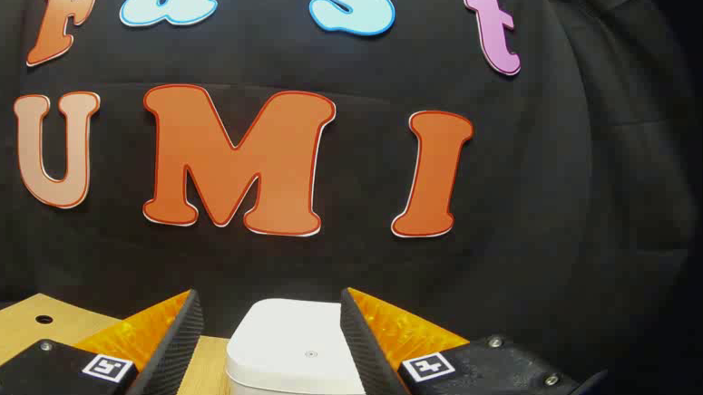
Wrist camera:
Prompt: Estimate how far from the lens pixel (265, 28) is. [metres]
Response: Around 0.416 m

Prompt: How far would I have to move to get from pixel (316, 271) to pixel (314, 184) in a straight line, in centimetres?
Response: Around 21.1 cm

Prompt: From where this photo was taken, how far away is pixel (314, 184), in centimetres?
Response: Around 51.7 cm

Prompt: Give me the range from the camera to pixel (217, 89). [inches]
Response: Around 16.3 in

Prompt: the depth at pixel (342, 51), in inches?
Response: Around 18.4 in

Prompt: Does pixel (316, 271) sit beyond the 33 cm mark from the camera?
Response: Yes

